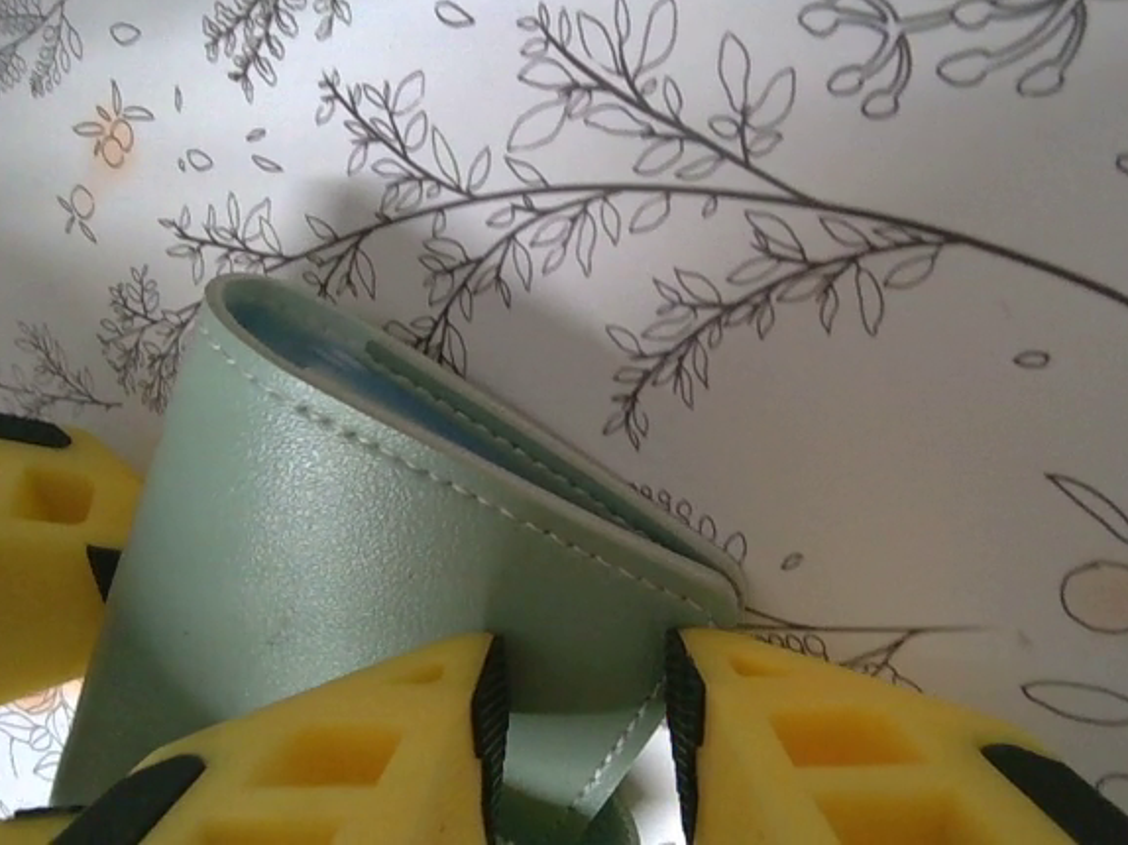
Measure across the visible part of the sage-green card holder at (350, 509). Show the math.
Actual size ≈ 7.2 cm
Edge pixels: (133, 531), (661, 700)
Size in the image = sqrt((661 - 133)^2 + (700 - 531)^2) = 554 px
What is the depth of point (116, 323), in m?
0.135
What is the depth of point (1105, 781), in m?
0.081
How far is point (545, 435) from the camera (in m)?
0.098
